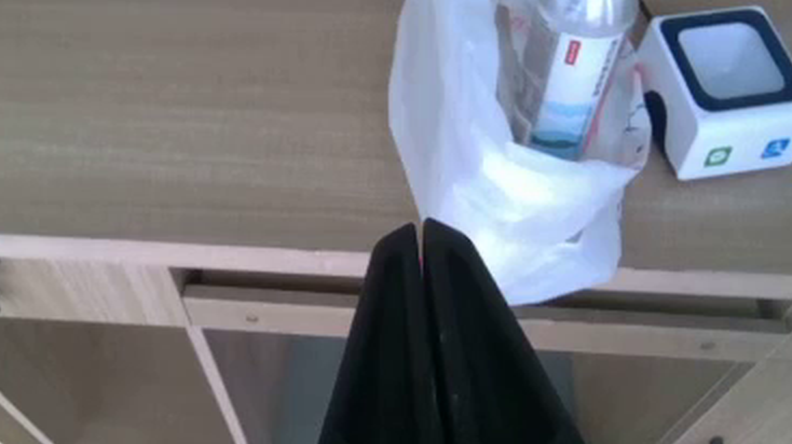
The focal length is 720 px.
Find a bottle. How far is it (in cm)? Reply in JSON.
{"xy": [588, 5], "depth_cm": 38.5}
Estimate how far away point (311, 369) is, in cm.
122.9
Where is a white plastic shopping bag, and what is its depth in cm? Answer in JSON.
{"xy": [529, 201], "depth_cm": 38.0}
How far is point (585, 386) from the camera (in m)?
1.11
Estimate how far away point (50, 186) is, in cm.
52.1
